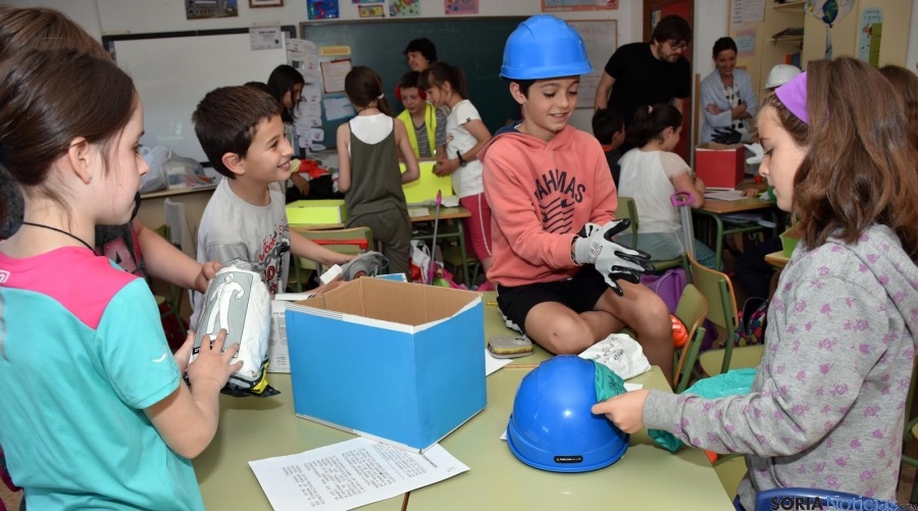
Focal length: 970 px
**Question:** The folded green cloth at (707,391) is how far from the camera?
**Answer:** Approximately 2.07 metres.

**Question:** Compute the norm of the vector from the boy wearing blue hard hat at (562,210) to the folded green cloth at (707,391).
**Answer:** Approximately 0.93 metres.

**Question:** Find the distance between the cardboard box at (389,360) and the camera.
**Answer:** Approximately 1.84 metres.

**Question:** the depth at the plastic bag at (240,324)?
**Answer:** Approximately 1.92 metres.

**Question:** How far does the camera sit from the boy wearing blue hard hat at (562,210)?
**Answer:** Approximately 2.86 metres.

**Question:** Find the distance between the blue safety helmet at (562,419) and the camera.
**Answer:** Approximately 1.78 metres.

**Question:** How far into the scene is the point at (17,277), counting from the camera?
**Answer:** Approximately 1.58 metres.

**Question:** Now find how far the cardboard box at (389,360) is from the plastic bag at (240,324).
**Answer:** Approximately 0.32 metres.

